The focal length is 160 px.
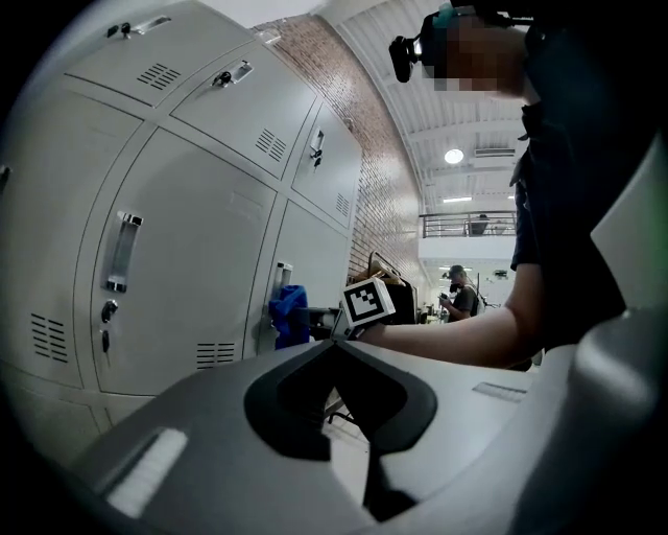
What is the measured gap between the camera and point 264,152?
0.921 feet

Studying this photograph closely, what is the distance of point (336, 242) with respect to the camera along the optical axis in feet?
1.66

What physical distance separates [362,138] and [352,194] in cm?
175.1

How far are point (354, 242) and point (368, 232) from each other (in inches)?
14.32

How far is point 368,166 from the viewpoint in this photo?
1785mm

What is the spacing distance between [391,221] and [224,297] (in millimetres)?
2581

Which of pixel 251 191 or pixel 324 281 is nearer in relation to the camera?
pixel 251 191

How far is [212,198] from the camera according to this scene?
213mm

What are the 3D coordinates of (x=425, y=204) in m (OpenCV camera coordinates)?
(3.284, -2.217, 5.021)

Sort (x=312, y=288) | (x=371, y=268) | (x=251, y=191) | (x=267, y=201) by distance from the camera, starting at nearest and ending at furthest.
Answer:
1. (x=251, y=191)
2. (x=267, y=201)
3. (x=312, y=288)
4. (x=371, y=268)

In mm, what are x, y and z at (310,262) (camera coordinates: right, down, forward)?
(-62, -7, 404)

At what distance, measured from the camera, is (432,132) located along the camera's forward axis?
3.06 metres

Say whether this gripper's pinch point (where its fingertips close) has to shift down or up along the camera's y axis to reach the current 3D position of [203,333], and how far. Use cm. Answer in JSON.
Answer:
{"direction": "down", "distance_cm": 5.9}

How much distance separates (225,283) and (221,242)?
0.07 meters

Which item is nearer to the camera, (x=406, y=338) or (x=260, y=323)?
(x=406, y=338)

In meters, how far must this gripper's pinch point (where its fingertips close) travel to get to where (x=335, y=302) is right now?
0.39

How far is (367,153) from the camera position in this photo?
69.89 inches

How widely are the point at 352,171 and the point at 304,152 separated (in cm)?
27.4

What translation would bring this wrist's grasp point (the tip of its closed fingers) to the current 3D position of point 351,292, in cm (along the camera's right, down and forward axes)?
(1.9, -1.0, 14.2)

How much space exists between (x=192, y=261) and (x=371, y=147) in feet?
8.04

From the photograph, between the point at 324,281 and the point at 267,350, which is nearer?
the point at 267,350

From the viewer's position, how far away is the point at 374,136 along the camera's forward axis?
77.84 inches

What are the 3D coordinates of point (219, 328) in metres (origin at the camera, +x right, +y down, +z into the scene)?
(-0.198, 0.109, 0.227)

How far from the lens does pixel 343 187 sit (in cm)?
54.8

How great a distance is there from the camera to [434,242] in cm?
443.8

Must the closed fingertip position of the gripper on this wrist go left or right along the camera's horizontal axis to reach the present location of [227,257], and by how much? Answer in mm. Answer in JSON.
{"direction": "left", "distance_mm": 192}

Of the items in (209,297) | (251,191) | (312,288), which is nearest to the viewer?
(209,297)
